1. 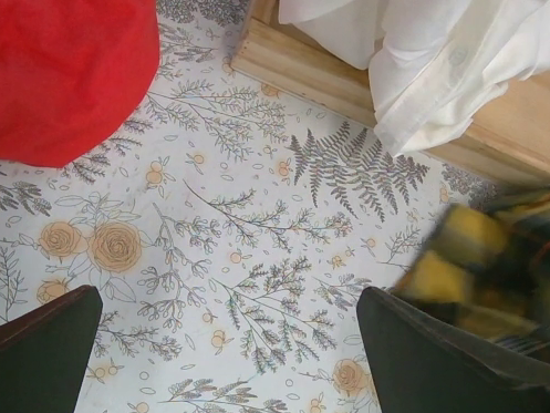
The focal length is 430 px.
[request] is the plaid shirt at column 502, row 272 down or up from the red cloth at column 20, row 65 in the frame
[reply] Down.
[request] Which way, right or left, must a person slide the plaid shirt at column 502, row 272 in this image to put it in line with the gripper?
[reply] Left.
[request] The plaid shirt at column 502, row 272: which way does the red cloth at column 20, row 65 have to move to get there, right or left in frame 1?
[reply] Right.
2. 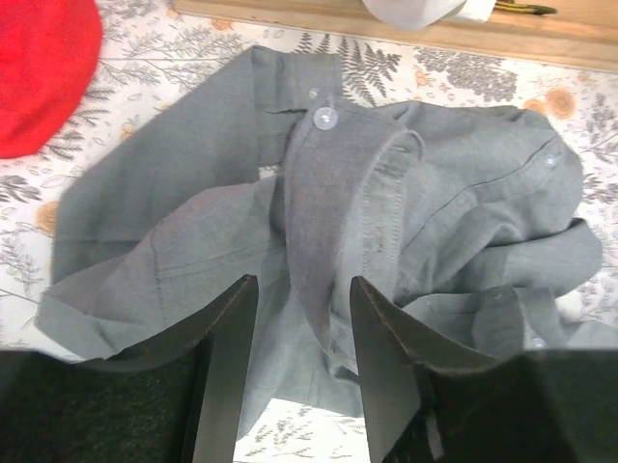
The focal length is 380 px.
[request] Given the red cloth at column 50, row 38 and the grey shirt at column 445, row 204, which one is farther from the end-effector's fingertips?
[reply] The red cloth.
